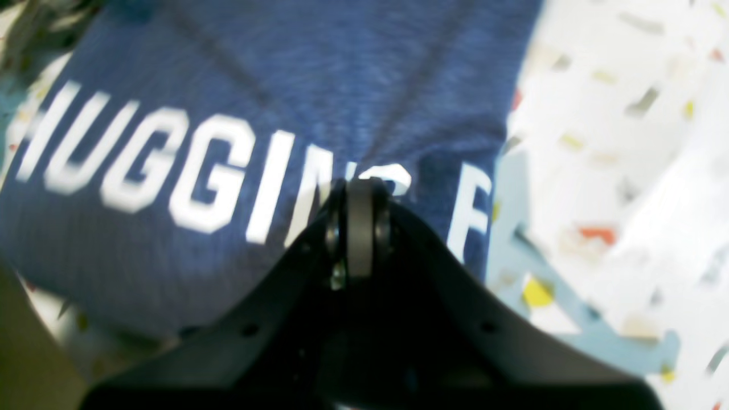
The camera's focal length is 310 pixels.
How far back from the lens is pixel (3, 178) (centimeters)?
14.3 centimeters
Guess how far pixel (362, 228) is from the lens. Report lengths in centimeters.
9.4 centimeters
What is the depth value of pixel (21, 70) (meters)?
0.149 meters
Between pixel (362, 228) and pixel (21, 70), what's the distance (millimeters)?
191 millimeters
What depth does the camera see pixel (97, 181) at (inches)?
5.4 inches
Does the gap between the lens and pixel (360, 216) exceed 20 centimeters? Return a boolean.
false
